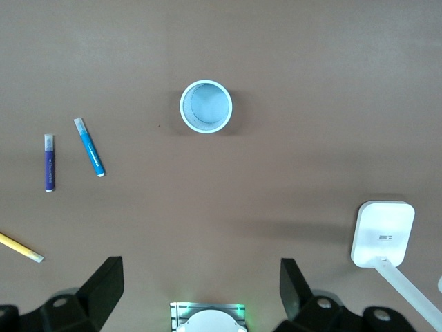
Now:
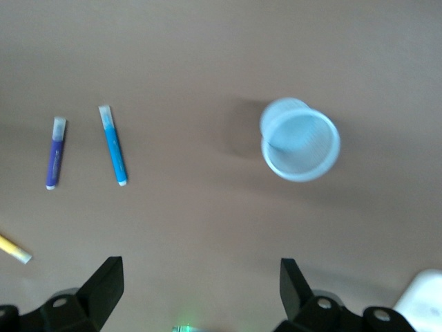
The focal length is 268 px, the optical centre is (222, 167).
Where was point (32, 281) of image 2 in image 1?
[47, 281]
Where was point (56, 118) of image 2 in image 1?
[45, 134]
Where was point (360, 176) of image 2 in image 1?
[279, 131]
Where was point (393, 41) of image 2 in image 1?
[264, 26]
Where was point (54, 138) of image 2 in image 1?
[46, 150]
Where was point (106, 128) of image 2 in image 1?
[81, 134]
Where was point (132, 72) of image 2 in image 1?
[92, 89]
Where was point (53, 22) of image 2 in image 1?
[34, 67]
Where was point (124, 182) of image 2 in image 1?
[102, 174]
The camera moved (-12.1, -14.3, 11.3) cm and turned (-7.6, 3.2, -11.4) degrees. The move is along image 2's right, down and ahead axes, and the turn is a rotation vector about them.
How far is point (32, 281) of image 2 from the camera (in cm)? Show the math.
In image 1: (47, 281)
Lens distortion: small
With the camera's turn undone = (47, 281) rotated by (7.6, -3.2, 11.4) degrees = (16, 207)
Disparity in y = 207 - 281 = -74 px
Pixels from centre = 207 - 167 = 40 px
Depth = (focal length * move down - pixels from centre * move ahead) / disparity = (268 * (-14.3) - 40 * 11.3) / (-74) = (-3832.4 - 452) / (-74) = -4284.4 / (-74) = 57.9 cm
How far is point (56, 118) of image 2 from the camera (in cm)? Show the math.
In image 1: (45, 134)
Lens distortion: small
With the camera's turn undone = (45, 134) rotated by (7.6, -3.2, 11.4) degrees = (30, 56)
Disparity in y = 56 - 118 = -62 px
Pixels from centre = 56 - 167 = -111 px
Depth = (focal length * move down - pixels from centre * move ahead) / disparity = (268 * (-14.3) - (-111) * 11.3) / (-62) = (-3832.4 - (-1254.3)) / (-62) = -2578.1 / (-62) = 41.6 cm
